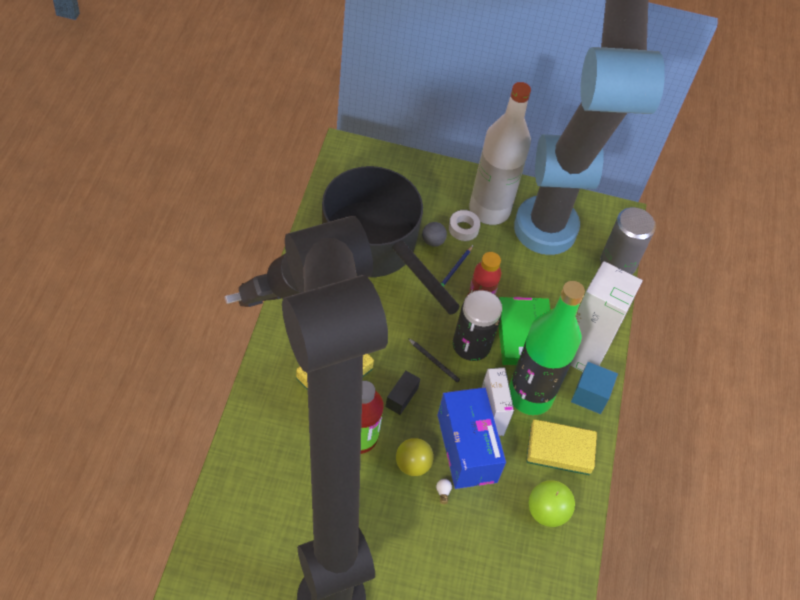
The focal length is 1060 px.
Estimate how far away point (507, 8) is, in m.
1.826
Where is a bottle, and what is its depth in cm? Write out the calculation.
Position in the image: (547, 354)
Opposite edges: (527, 337), (573, 357)
Apparent span = √((573 - 527)² + (357 - 337)²) = 50 px
Actual span ≈ 7.4 cm
Depth = focal length · actual span / apparent span = 1060 · 7.4 / 50 = 156.9 cm
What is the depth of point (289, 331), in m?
1.002
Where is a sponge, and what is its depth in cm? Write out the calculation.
Position in the image: (561, 447)
Opposite edges: (529, 440), (594, 453)
Apparent span = √((594 - 529)² + (453 - 440)²) = 66 px
Actual span ≈ 10.2 cm
Depth = focal length · actual span / apparent span = 1060 · 10.2 / 66 = 163.8 cm
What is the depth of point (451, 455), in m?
1.608
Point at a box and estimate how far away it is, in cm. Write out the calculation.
Position in the image: (471, 438)
Opposite edges: (460, 391), (482, 484)
Apparent span = √((482 - 460)² + (484 - 391)²) = 96 px
Actual span ≈ 14.4 cm
Depth = focal length · actual span / apparent span = 1060 · 14.4 / 96 = 159.0 cm
